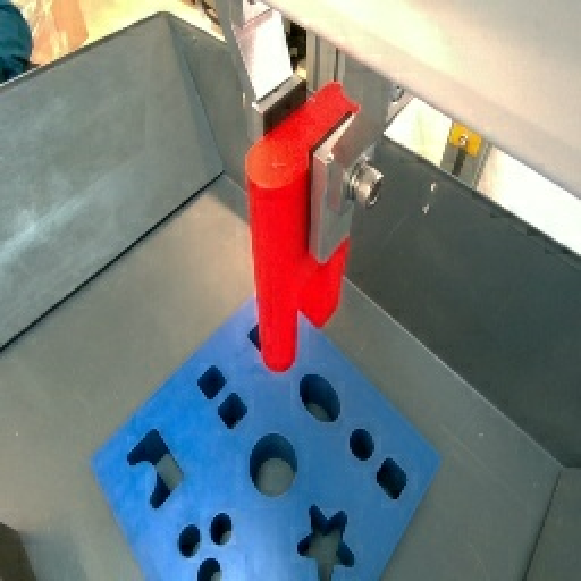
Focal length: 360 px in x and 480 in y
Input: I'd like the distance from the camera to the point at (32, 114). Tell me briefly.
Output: Maybe 16.8 inches.
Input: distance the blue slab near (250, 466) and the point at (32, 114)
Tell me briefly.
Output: Approximately 16.0 inches.
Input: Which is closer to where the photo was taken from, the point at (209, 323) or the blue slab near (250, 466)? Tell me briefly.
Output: Going with the blue slab near (250, 466).
